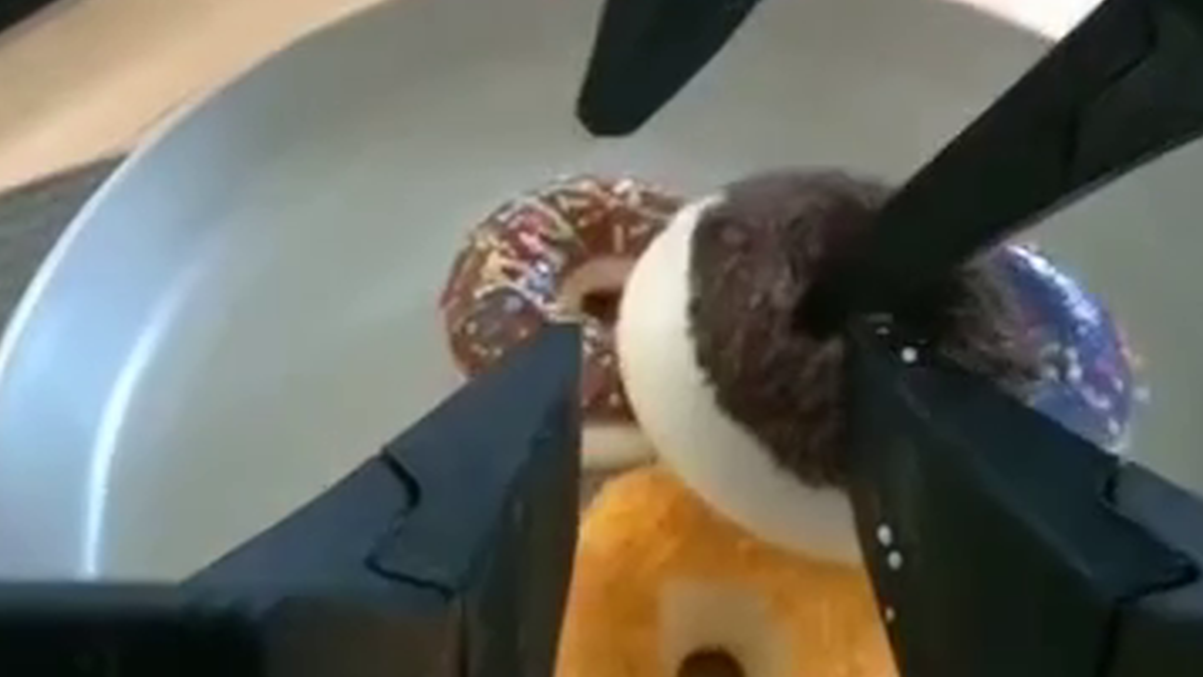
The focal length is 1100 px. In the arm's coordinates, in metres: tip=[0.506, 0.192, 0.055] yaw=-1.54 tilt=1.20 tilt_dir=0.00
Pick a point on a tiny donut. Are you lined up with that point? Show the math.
Tiny donut: pixel (547, 257)
Spot straight below the gripper: (697, 429)
Offset right in the picture ≈ -0.017 m
Offset up in the picture ≈ 0.043 m
Picture right, in the arm's axes = (cos(yaw), sin(yaw)) = (cos(-1.54), sin(-1.54)) = (0.031, -1.000)
Picture up, in the arm's axes = (-sin(yaw), cos(yaw)) = (1.000, 0.031)
Move = offset right × picture right + offset up × picture up = -0.017 × (0.031, -1.000) + 0.043 × (1.000, 0.031) = (0.042, 0.018) m
Target = tip + move = (0.506, 0.192) + (0.042, 0.018) = (0.548, 0.210) m
Length of the move = √(0.042² + 0.018²) = 0.046 m
Lined up (within 0.02 m)? 0.046 ≥ 0.02, so no
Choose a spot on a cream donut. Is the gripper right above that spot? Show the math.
Cream donut: pixel (726, 375)
Spot straight below the gripper: (697, 429)
Offset right in the picture ≈ 0.003 m
Offset up in the picture ≈ 0.005 m
Picture right, in the arm's axes = (cos(yaw), sin(yaw)) = (cos(-1.54), sin(-1.54)) = (0.031, -1.000)
Picture up, in the arm's axes = (-sin(yaw), cos(yaw)) = (1.000, 0.031)
Move = offset right × picture right + offset up × picture up = 0.003 × (0.031, -1.000) + 0.005 × (1.000, 0.031) = (0.005, -0.003) m
Target = tip + move = (0.506, 0.192) + (0.005, -0.003) = (0.511, 0.189) m
Length of the move = √(0.005² + (-0.003)²) = 0.006 m
Lined up (within 0.02 m)? 0.006 < 0.02, so yes
